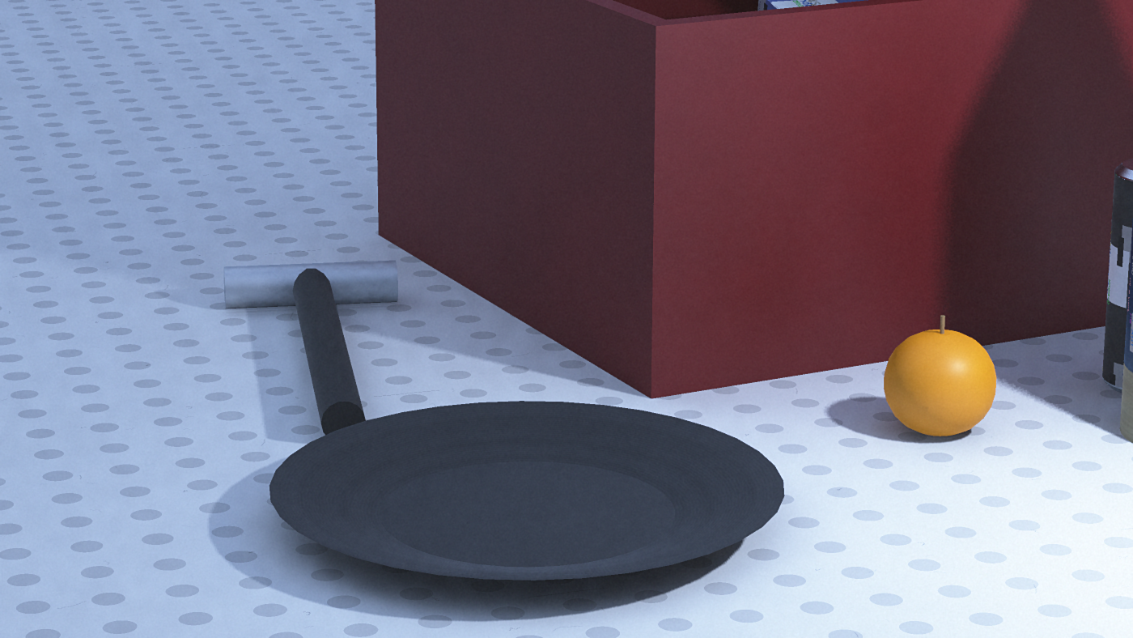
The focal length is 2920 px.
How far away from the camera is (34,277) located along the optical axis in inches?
76.28

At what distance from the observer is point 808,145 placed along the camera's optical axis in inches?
67.07

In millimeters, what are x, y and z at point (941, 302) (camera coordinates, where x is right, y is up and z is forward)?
(228, 10, 1778)

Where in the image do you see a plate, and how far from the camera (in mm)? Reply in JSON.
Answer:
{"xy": [527, 490], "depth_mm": 1543}

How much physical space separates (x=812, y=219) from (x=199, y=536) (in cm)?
43.8

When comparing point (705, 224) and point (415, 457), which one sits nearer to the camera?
point (415, 457)

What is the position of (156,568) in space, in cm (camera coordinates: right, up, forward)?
(-20.3, -12.4, 144.6)

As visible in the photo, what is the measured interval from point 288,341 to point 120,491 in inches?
10.76

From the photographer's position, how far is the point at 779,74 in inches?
66.22

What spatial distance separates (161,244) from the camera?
201.5cm

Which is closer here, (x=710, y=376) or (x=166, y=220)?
(x=710, y=376)

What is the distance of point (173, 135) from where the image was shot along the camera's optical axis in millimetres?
2324

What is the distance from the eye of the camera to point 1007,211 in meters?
1.783

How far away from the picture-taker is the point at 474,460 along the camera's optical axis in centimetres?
158.3

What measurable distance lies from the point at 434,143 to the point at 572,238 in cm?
20.3

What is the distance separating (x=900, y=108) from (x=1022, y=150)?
96mm

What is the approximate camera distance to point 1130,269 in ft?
5.310
